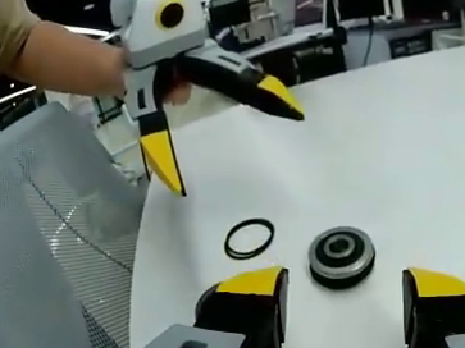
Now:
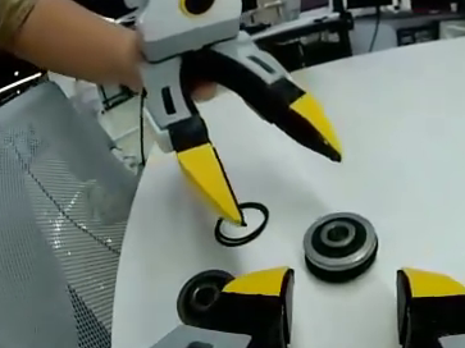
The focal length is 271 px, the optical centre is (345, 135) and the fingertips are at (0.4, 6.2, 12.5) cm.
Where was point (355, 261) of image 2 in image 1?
[355, 270]
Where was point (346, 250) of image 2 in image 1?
[347, 260]
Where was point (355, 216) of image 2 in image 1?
[354, 230]
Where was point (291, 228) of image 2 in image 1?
[296, 242]
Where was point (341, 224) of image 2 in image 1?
[342, 237]
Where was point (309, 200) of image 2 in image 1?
[312, 214]
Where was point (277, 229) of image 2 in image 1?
[283, 243]
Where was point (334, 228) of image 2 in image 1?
[336, 241]
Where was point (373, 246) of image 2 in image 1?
[370, 256]
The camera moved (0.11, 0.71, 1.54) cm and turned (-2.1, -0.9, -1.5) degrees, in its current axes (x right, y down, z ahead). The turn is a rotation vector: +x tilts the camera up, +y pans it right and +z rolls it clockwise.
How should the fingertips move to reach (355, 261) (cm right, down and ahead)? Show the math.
In image 1: (355, 270)
Lens distortion: too large to triangulate
Depth by eye ≈ 13.1 cm
Right of the camera ≈ 0.5 cm
Down from the camera ≈ 6.6 cm
Offset = (right, down, depth) − fingertips = (0.5, 6.6, 13.1) − (0.4, 6.2, 12.5) = (0.1, 0.4, 0.6) cm
Between the fingers? maybe
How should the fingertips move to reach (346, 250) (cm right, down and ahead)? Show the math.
In image 1: (347, 260)
Lens distortion: too large to triangulate
Depth by eye ≈ 13.7 cm
Right of the camera ≈ 0.1 cm
Down from the camera ≈ 6.2 cm
Offset = (right, down, depth) − fingertips = (0.1, 6.2, 13.7) − (0.4, 6.2, 12.5) = (-0.3, 0.0, 1.2) cm
Between the fingers? maybe
